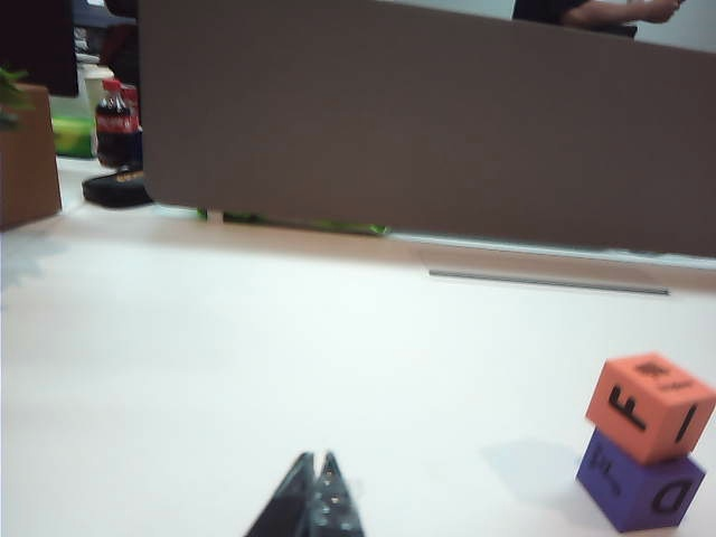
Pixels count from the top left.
camera depth of the cola bottle seen at (113, 121) = 97.4 centimeters.
camera depth of the spot at (627, 170) = 80.3 centimeters.
camera depth of the spot at (595, 403) = 36.3 centimeters.
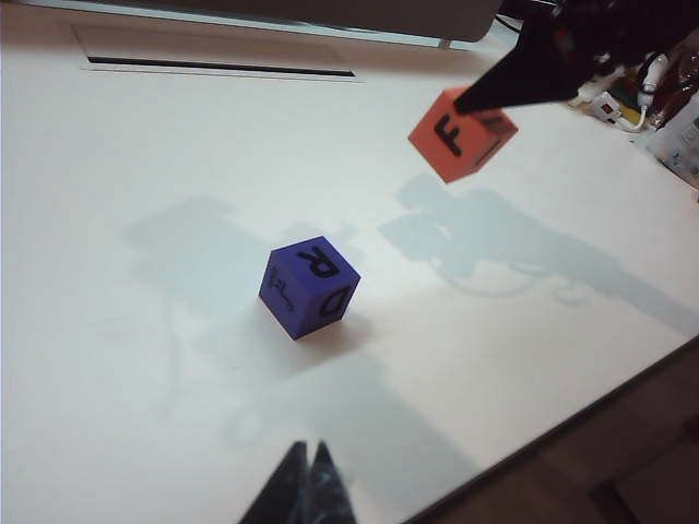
camera depth of the spot at (517, 194) = 67.0 centimeters.
camera depth of the purple block seen at (309, 285) = 35.4 centimeters.
camera depth of the orange block seen at (462, 132) = 36.0 centimeters.
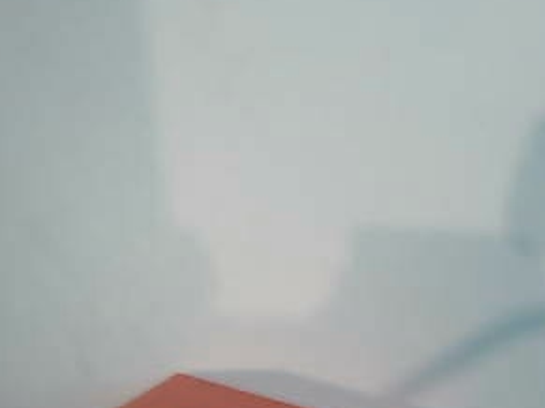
camera depth of the spot at (476, 73) = 13.8 centimeters.
camera depth of the spot at (382, 143) = 14.1 centimeters.
camera depth of the spot at (220, 143) = 14.6 centimeters.
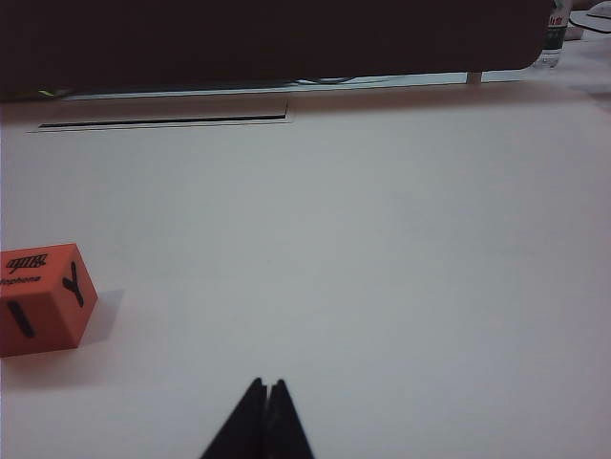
camera depth of the spot at (63, 269) = 28.3 centimeters.
camera depth of the spot at (248, 153) = 54.3 centimeters.
camera depth of the orange block seen at (44, 297) = 26.4 centimeters.
